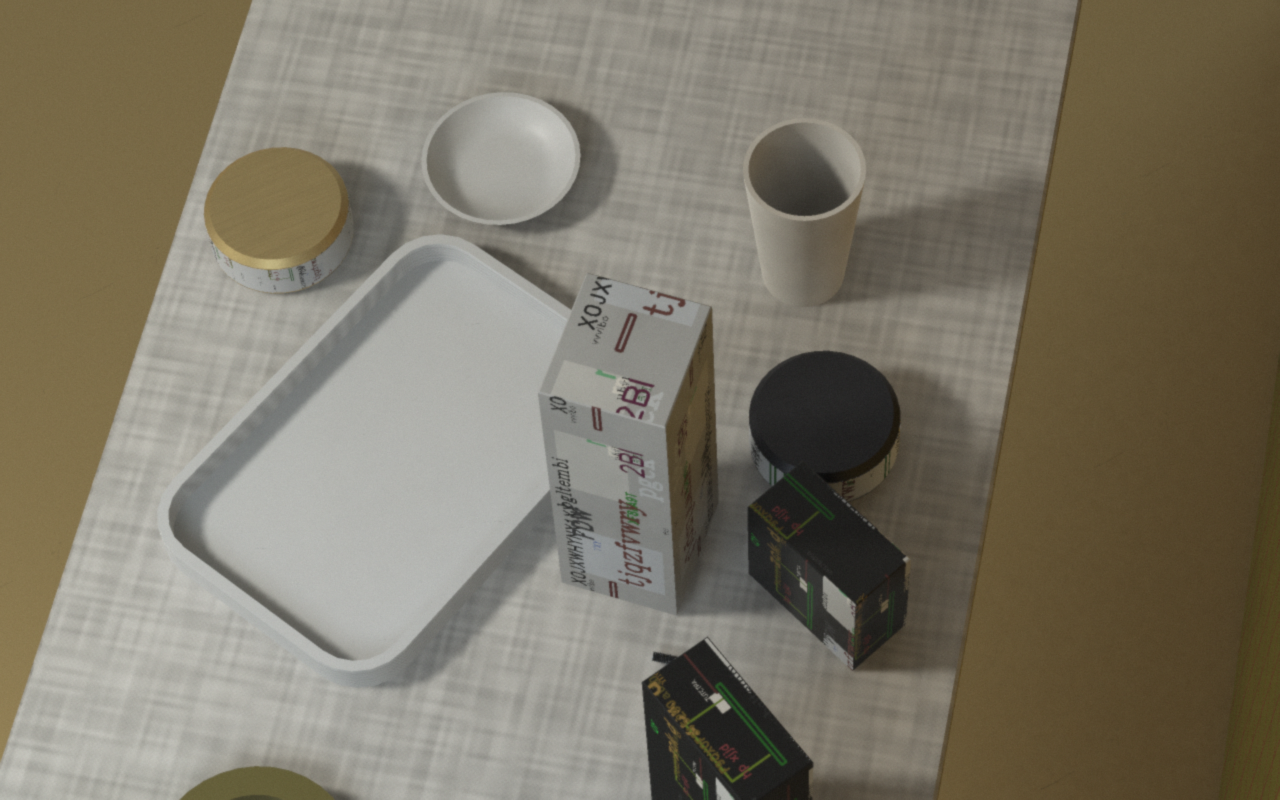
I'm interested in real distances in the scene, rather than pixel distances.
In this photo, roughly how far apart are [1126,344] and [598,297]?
1.136 metres

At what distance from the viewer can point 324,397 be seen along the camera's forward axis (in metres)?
1.910

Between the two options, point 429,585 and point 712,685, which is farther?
point 429,585

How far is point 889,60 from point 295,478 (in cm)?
44.8

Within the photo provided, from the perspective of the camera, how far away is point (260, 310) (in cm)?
194.5

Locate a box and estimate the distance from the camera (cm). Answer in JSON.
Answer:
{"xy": [631, 441], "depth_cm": 167.6}

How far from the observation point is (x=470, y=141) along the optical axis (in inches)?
78.45

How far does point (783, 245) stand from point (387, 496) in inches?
10.41

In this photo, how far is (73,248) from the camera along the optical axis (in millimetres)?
2828

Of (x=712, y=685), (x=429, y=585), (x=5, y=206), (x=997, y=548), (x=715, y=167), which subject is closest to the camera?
(x=712, y=685)

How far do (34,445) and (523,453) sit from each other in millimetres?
951

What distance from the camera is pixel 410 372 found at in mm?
1917

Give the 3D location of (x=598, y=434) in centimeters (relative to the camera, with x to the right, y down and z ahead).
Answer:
(-2.1, 1.7, 168.1)

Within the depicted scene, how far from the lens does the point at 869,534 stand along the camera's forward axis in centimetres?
176.7

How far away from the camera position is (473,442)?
1892 millimetres

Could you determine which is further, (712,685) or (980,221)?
(980,221)

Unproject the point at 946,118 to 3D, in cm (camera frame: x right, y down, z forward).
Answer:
(18.4, -16.9, 199.4)

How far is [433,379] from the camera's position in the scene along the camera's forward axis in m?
1.914
